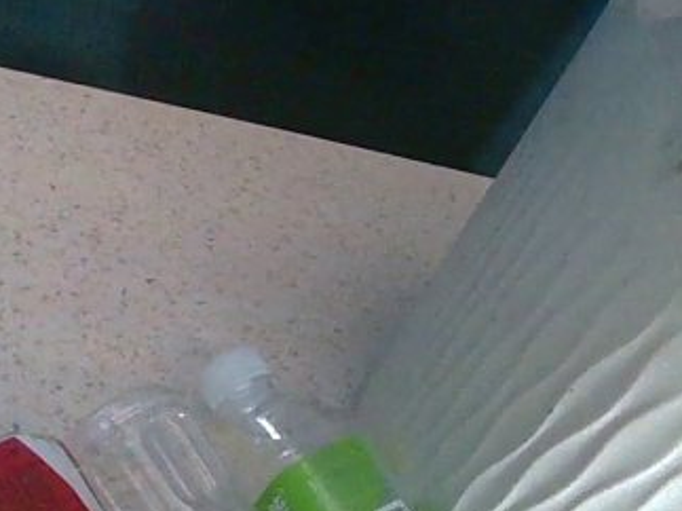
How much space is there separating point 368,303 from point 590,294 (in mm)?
240

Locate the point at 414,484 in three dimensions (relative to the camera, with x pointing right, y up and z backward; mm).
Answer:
(31, -97, -345)

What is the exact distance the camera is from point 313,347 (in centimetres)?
45.4

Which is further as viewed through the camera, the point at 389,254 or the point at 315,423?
the point at 389,254

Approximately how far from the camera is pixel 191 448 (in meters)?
0.300

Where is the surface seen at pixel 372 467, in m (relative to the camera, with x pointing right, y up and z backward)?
(0.013, -0.088, -0.335)

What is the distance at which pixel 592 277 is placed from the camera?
269 mm

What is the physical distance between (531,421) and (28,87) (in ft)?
1.229

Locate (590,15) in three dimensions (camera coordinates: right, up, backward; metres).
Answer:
(0.164, 0.158, -0.591)

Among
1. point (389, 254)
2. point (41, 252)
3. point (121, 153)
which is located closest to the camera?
point (41, 252)

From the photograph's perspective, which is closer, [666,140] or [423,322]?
[666,140]

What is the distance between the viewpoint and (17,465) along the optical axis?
258 millimetres

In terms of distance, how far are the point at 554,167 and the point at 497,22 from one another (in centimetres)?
30.7

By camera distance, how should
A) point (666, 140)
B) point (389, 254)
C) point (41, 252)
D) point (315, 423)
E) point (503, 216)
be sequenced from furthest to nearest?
point (389, 254) > point (41, 252) > point (315, 423) > point (503, 216) > point (666, 140)

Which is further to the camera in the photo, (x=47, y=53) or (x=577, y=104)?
(x=47, y=53)

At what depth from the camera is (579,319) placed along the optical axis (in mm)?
274

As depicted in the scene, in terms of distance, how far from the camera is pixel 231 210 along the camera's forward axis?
50.7 centimetres

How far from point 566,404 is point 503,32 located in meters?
0.364

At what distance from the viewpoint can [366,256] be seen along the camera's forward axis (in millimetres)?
533

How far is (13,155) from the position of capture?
459 millimetres

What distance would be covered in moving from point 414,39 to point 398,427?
301 mm

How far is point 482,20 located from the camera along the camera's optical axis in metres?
0.573

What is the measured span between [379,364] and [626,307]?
183 millimetres
